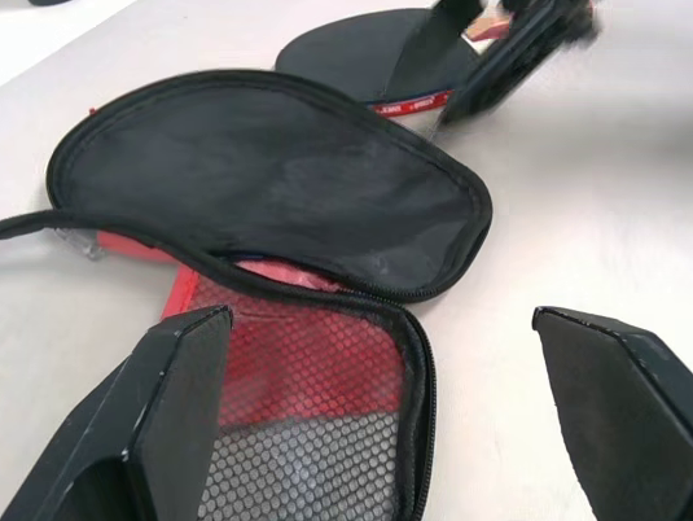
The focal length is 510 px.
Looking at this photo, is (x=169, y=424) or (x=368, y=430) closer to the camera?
(x=169, y=424)

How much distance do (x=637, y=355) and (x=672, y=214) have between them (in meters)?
0.24

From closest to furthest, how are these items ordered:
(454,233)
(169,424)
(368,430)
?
(169,424)
(368,430)
(454,233)

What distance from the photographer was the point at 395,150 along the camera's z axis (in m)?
0.30

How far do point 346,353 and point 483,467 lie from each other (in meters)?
0.07

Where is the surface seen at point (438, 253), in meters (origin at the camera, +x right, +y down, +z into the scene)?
(0.044, -0.003, 0.250)

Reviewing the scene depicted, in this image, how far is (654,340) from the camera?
0.249 ft

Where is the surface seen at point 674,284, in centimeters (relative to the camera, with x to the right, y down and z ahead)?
(15.6, 1.1, 24.3)

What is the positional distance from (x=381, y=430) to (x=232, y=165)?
182mm

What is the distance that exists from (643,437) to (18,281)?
278 mm

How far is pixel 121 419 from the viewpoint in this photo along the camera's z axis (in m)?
0.06

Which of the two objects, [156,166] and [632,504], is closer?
[632,504]

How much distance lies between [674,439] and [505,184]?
9.68 inches

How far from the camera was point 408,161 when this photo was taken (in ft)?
0.96

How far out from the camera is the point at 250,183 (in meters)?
0.29

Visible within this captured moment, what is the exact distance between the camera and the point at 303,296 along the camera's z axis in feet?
0.72

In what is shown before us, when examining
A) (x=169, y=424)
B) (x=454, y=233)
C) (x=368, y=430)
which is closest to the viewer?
(x=169, y=424)

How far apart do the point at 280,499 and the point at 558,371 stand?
111 millimetres

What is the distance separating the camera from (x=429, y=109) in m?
0.34

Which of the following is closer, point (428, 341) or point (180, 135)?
point (428, 341)

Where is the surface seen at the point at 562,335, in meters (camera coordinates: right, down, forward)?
(0.040, 0.014, 0.095)

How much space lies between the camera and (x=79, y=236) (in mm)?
268

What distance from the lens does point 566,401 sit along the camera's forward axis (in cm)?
9.1
